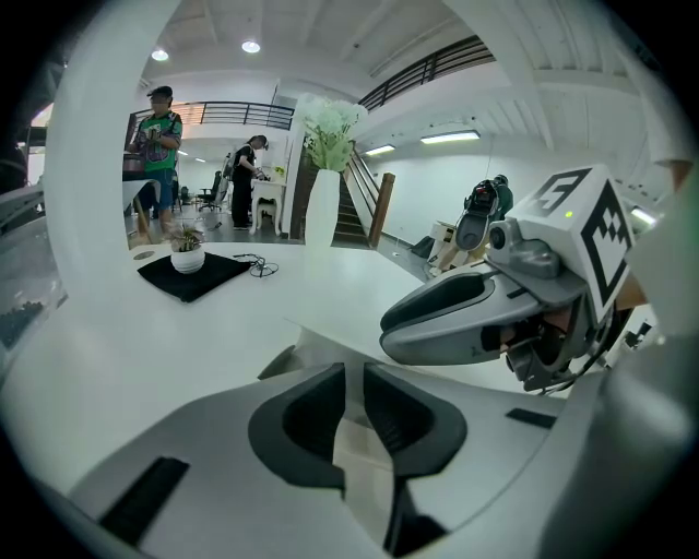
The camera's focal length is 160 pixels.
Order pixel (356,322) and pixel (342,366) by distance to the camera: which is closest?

Pixel (342,366)

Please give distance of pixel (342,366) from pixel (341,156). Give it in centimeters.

36.5 cm

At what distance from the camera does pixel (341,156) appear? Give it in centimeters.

28.9 cm

